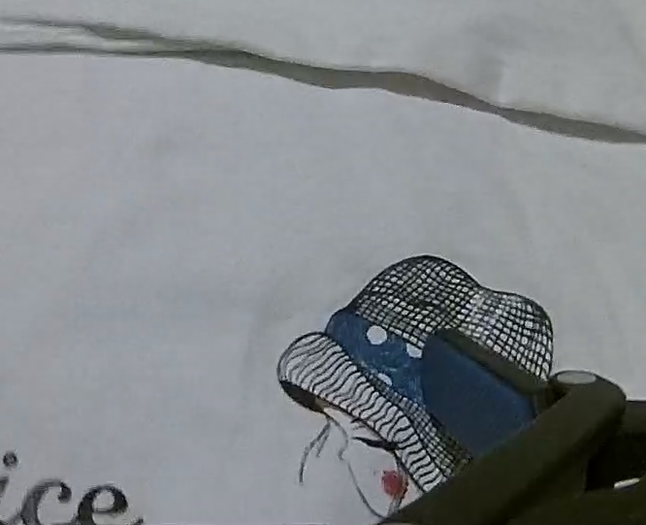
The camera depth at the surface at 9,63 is 18.6 cm.
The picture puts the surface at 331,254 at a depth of 15.9 cm.
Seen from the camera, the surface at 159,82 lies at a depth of 18.5 cm.
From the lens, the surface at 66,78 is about 18.4 cm away.
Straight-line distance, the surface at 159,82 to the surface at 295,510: 11.7 cm.
